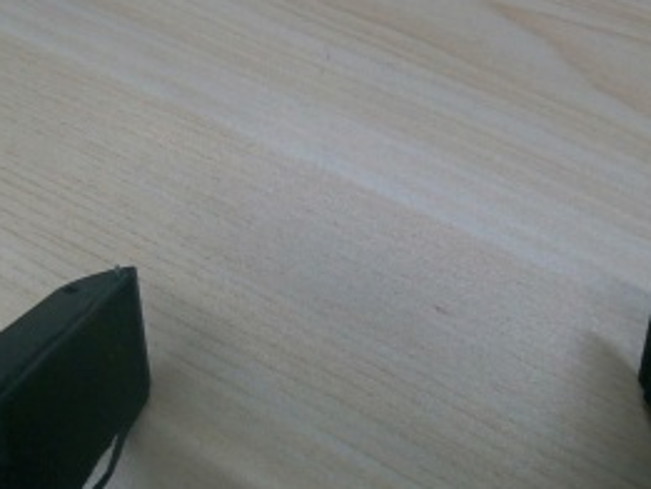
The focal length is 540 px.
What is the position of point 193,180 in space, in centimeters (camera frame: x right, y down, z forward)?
(-2.9, -1.4, 11.9)

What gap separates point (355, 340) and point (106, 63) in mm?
94

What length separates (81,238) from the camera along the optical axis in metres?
0.11

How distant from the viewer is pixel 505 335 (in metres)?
0.10

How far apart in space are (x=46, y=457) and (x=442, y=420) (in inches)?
2.41

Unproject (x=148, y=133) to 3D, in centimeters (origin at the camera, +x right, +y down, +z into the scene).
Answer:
(-4.0, -2.5, 12.6)

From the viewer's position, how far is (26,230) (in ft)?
0.38

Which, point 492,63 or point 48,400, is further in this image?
point 492,63

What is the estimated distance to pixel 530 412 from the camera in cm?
9.3

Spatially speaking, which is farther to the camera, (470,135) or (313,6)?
(313,6)

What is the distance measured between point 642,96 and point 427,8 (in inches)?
2.29

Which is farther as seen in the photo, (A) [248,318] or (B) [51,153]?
(B) [51,153]

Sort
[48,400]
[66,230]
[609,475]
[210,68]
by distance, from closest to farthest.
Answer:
[48,400] → [609,475] → [66,230] → [210,68]

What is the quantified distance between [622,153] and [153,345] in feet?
0.35

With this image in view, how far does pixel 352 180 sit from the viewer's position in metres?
0.12

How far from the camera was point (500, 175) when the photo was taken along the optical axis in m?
0.12

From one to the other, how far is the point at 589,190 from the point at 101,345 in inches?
3.93

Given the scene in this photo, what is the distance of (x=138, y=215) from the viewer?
0.380 ft

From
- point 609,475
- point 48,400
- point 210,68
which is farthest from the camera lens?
point 210,68

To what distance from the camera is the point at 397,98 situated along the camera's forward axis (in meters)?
0.13

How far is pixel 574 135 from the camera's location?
122 millimetres

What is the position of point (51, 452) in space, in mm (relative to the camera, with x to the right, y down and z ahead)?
(-31, 24, 62)

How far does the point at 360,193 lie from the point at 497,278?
33mm
